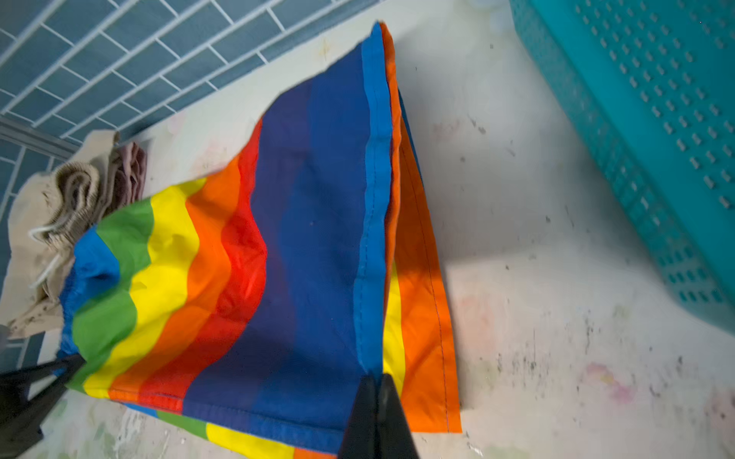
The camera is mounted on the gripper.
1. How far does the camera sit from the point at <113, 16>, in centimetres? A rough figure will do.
38 cm.
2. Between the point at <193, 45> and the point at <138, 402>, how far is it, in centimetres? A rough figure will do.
48 cm.
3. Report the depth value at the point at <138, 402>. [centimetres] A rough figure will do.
23 cm.
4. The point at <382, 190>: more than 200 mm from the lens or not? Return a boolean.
False
